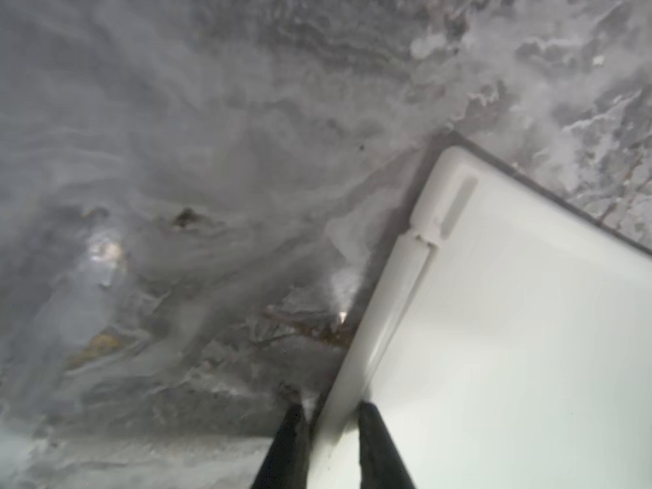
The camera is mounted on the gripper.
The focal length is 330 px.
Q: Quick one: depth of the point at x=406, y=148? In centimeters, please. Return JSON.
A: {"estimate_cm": 7}
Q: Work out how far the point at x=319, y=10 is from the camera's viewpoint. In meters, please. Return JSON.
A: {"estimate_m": 0.06}
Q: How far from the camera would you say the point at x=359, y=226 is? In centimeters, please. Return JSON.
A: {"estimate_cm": 7}
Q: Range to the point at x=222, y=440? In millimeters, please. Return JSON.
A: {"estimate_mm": 82}
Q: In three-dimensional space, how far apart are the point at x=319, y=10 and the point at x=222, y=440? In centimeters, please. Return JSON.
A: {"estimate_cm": 9}
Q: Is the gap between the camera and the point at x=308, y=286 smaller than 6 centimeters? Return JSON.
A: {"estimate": false}
